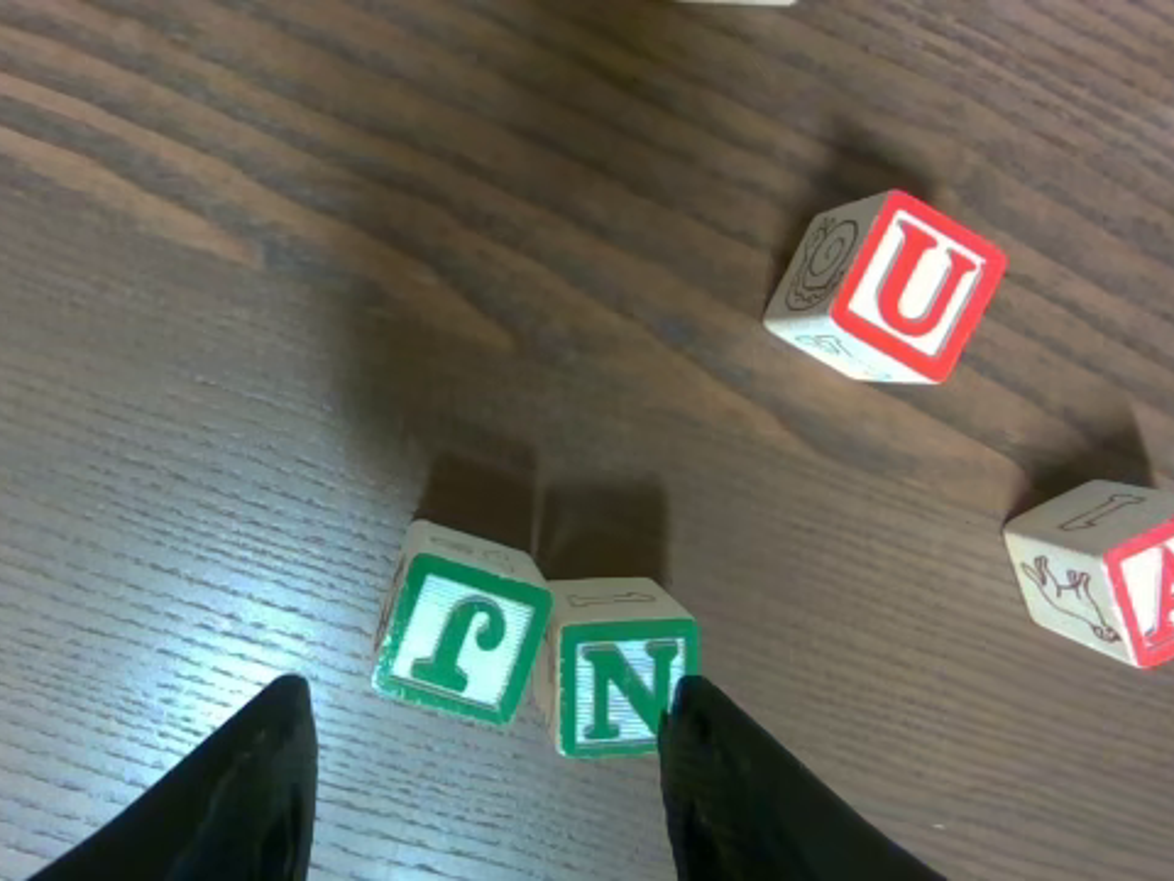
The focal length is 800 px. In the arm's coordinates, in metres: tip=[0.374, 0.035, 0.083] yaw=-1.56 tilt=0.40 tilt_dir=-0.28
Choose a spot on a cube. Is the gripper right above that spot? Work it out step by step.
Cube: pixel (468, 603)
Where the gripper would land: (438, 591)
Offset right in the picture ≈ 0.006 m
Offset up in the picture ≈ -0.003 m
Picture right, in the arm's axes = (cos(yaw), sin(yaw)) = (cos(-1.56), sin(-1.56)) = (0.011, -1.000)
Picture up, in the arm's axes = (-sin(yaw), cos(yaw)) = (1.000, 0.011)
Move = offset right × picture right + offset up × picture up = 0.006 × (0.011, -1.000) + (-0.003) × (1.000, 0.011) = (-0.003, -0.006) m
Target = tip + move = (0.374, 0.035) + (-0.003, -0.006) = (0.371, 0.029) m
Length of the move = √((-0.003)² + (-0.006)²) = 0.007 m
Lined up (within 0.02 m)? 0.007 < 0.02, so yes
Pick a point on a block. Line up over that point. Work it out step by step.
Block: pixel (893, 277)
Where the gripper would land: (438, 591)
Offset right in the picture ≈ 0.091 m
Offset up in the picture ≈ 0.063 m
Picture right, in the arm's axes = (cos(yaw), sin(yaw)) = (cos(-1.56), sin(-1.56)) = (0.011, -1.000)
Picture up, in the arm's axes = (-sin(yaw), cos(yaw)) = (1.000, 0.011)
Move = offset right × picture right + offset up × picture up = 0.091 × (0.011, -1.000) + 0.063 × (1.000, 0.011) = (0.064, -0.090) m
Target = tip + move = (0.374, 0.035) + (0.064, -0.090) = (0.438, -0.055) m
Length of the move = √(0.064² + (-0.090)²) = 0.110 m
Lined up before the move (within 0.02 m)? 0.110 ≥ 0.02, so no
